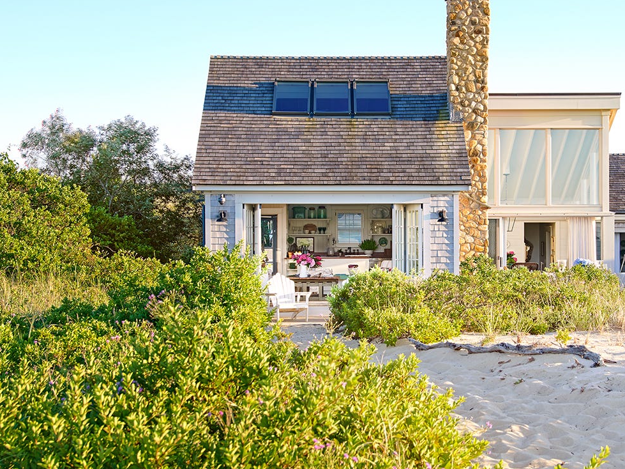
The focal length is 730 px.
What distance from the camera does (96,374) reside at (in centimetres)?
398

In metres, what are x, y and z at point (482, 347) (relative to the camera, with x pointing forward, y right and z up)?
(8.27, 2.00, -1.31)

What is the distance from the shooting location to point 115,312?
280 inches

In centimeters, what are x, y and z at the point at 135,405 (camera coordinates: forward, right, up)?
(313, -73, -72)

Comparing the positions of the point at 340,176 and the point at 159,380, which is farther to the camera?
the point at 340,176

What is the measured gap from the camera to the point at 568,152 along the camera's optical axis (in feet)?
62.1

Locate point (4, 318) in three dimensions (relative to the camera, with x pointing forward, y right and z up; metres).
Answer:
(7.03, -2.81, -0.78)

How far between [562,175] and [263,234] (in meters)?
8.15

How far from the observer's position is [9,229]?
1640 cm

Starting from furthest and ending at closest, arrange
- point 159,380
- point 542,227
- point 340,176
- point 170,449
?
point 542,227, point 340,176, point 159,380, point 170,449

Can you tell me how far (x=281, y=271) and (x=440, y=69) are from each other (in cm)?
664

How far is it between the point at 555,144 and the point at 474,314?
10.5m

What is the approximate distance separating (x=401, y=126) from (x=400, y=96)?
1.15m

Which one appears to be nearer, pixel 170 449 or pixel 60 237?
pixel 170 449

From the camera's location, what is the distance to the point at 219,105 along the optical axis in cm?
1808

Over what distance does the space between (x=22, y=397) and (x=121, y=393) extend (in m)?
0.45

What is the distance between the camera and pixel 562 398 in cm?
623

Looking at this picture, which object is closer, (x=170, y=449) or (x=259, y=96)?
(x=170, y=449)

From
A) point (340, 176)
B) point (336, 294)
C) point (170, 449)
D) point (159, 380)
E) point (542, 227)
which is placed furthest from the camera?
point (542, 227)

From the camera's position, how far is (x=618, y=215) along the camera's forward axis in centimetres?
2195

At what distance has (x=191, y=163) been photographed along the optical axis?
24452 millimetres

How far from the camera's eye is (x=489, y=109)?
1879cm

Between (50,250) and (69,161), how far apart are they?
377 inches
